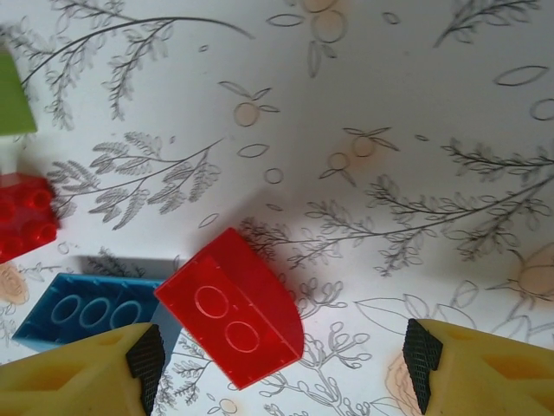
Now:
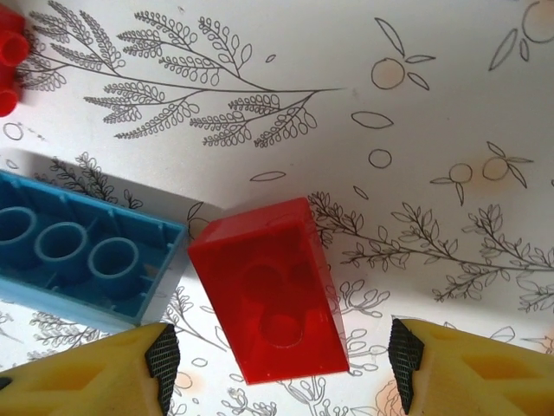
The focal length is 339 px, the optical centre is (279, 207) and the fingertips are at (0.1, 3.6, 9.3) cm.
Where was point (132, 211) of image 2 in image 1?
[135, 280]
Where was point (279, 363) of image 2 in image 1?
[252, 366]
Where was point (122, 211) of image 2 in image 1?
[129, 281]
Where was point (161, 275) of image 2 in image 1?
[154, 319]
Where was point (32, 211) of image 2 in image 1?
[78, 295]
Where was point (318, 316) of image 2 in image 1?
[261, 319]
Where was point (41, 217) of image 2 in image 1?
[83, 299]
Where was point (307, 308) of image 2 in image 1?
[250, 312]
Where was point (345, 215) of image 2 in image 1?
[273, 229]
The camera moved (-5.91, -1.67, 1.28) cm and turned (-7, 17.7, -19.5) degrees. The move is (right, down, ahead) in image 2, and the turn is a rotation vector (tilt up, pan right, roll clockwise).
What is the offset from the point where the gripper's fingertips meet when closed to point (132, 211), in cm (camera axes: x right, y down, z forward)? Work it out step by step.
Match in image 1: (135, 280)
Lens distortion: small
Without the rotation = (135, 280) rotated by (7, -17.7, 19.5) degrees = (-22, 166)
Disparity in x = -22 − 132 = -154 px
Pixels from centre = -22 − 279 = -301 px
Depth = (focal length × move right − pixels from centre × move ahead) ÷ disparity = (339 × (-5.91) − (-301) × 1.28) ÷ (-154) = (-2003.49 − (-385.28)) ÷ (-154) = -1618.21 ÷ (-154) = 10.5 cm
Right of the camera = (x − centre x) × depth ÷ focal length = (132 − 279) × 10.5 ÷ 339 = -4.6 cm
Down from the camera = (y − centre y) × depth ÷ focal length = (211 − 207) × 10.5 ÷ 339 = 0.1 cm
From the fingertips = (right, down, depth) − fingertips = (-4.6, 0.1, 10.5) − (0.1, 3.6, 9.3) = (-4.7, -3.5, 1.2) cm
If I closed now, would that point be between the fingertips? no
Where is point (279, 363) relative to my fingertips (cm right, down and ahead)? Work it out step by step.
Match in image 1: (252, 366)
Lens distortion: small
Without the rotation = (252, 366) rotated by (7, -17.7, 19.5) degrees = (97, 294)
Disparity in x = 97 − 279 = -182 px
Pixels from centre = 97 − 279 = -182 px
Depth = (focal length × move right − pixels from centre × move ahead) ÷ disparity = (339 × (-5.91) − (-182) × 1.28) ÷ (-182) = (-2003.49 − (-232.96)) ÷ (-182) = -1770.53 ÷ (-182) = 9.7 cm
Right of the camera = (x − centre x) × depth ÷ focal length = (279 − 279) × 9.7 ÷ 339 = 0.0 cm
Down from the camera = (y − centre y) × depth ÷ focal length = (363 − 207) × 9.7 ÷ 339 = 4.5 cm
From the fingertips = (right, down, depth) − fingertips = (0.0, 4.5, 9.7) − (0.1, 3.6, 9.3) = (-0.1, 0.9, 0.4) cm
If I closed now, would that point be between the fingertips? maybe
